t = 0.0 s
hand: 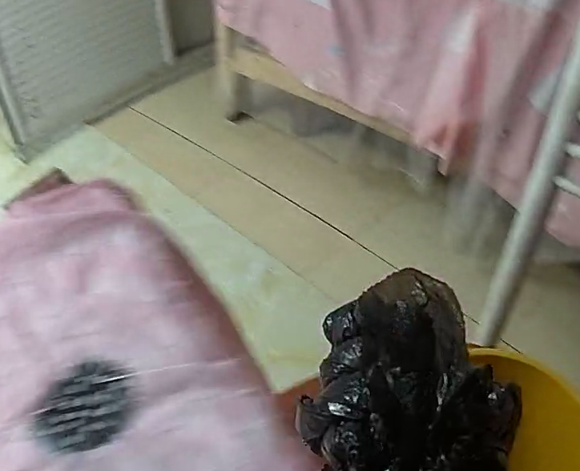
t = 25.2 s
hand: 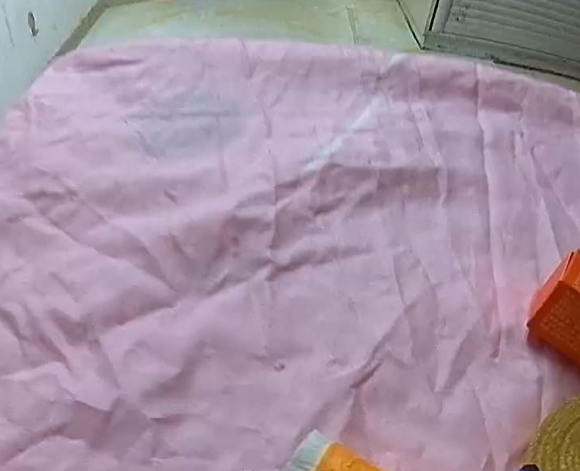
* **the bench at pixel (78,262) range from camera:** 0.6 feet
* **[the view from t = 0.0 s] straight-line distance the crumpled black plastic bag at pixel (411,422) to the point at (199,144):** 5.6 feet
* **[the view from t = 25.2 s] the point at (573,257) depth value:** 0.5 feet
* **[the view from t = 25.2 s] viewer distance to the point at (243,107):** 0.8 feet
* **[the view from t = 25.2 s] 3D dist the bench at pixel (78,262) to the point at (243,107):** 0.4 feet
